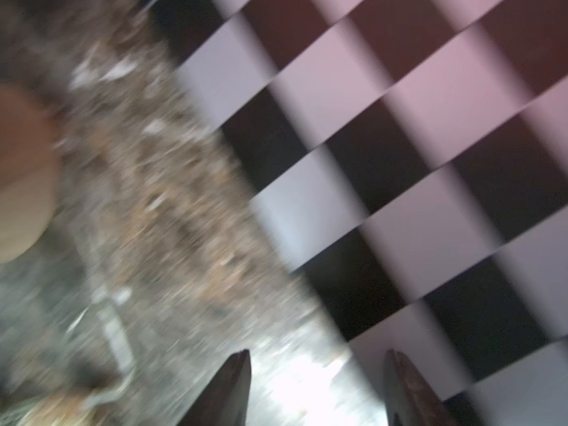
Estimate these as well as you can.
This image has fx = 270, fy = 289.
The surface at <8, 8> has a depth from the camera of 8.0 inches.
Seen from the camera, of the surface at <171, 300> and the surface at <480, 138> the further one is the surface at <171, 300>.
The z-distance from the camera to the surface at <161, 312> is 6.5 inches.
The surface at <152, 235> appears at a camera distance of 6.5 inches.
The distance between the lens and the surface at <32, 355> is 7.9 inches.
